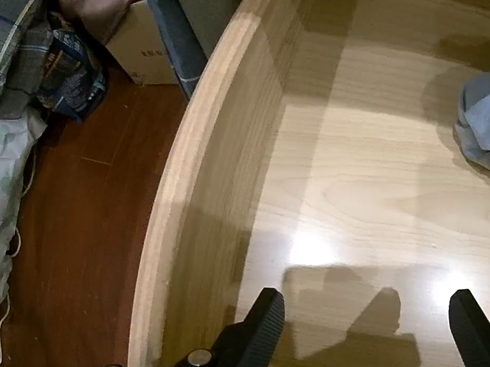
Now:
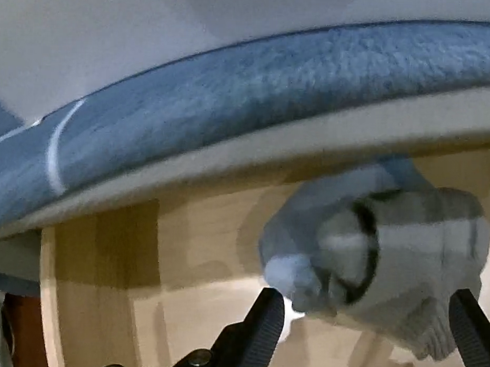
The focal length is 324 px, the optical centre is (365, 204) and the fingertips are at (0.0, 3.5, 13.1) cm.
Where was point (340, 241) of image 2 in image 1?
out of view
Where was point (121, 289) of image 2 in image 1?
[280, 90]
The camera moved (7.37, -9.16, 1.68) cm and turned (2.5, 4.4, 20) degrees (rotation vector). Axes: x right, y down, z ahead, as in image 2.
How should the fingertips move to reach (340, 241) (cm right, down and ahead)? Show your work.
In image 1: out of view, so can't triangulate
Estimated depth ≈ 12.1 cm
Right of the camera = (x − centre x) × depth ÷ focal length = (340 − 365) × 12.1 ÷ 324 = -0.9 cm
Down from the camera = (y − centre y) × depth ÷ focal length = (241 − 204) × 12.1 ÷ 324 = 1.4 cm
Offset = (right, down, depth) − fingertips = (-0.9, 1.4, 12.1) − (0.0, 3.5, 13.1) = (-0.9, -2.1, -1.0) cm
Between the fingers? no
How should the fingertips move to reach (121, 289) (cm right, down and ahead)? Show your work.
In image 1: (280, 90)
Lens distortion: too large to triangulate
Estimated depth ≈ 16.0 cm
Right of the camera ≈ -15.8 cm
Down from the camera ≈ 5.6 cm
Offset = (right, down, depth) − fingertips = (-15.8, 5.6, 16.0) − (0.0, 3.5, 13.1) = (-15.8, 2.1, 2.9) cm
Between the fingers? no
